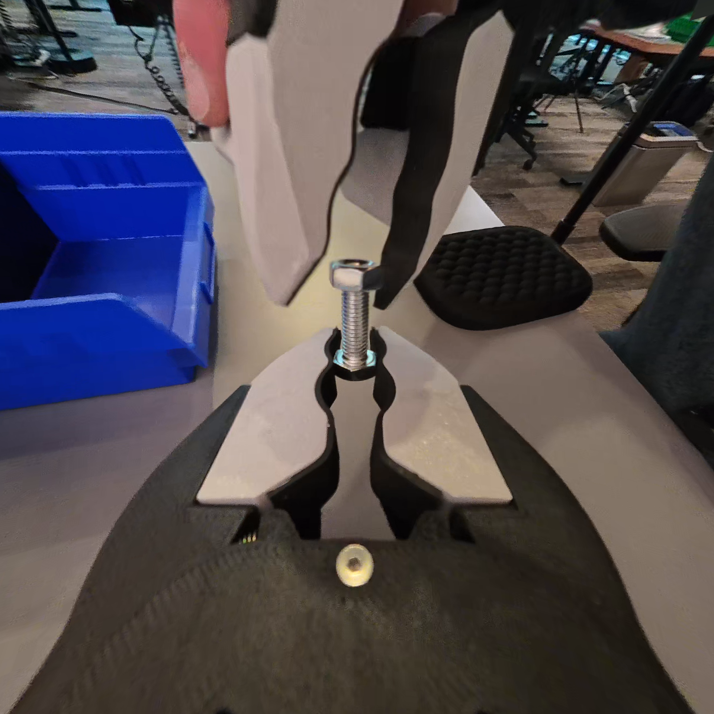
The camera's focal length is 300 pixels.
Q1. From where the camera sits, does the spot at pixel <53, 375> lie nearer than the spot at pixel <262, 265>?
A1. no

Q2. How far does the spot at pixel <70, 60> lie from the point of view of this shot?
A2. approx. 245.1 centimetres

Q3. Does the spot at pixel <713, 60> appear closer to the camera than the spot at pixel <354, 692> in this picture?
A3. no

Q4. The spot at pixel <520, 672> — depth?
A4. approx. 3.9 centimetres

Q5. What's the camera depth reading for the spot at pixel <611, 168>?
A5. approx. 56.1 centimetres

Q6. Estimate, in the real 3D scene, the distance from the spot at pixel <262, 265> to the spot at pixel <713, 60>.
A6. approx. 331.2 centimetres

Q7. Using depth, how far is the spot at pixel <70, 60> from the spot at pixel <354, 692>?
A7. approx. 417.5 centimetres

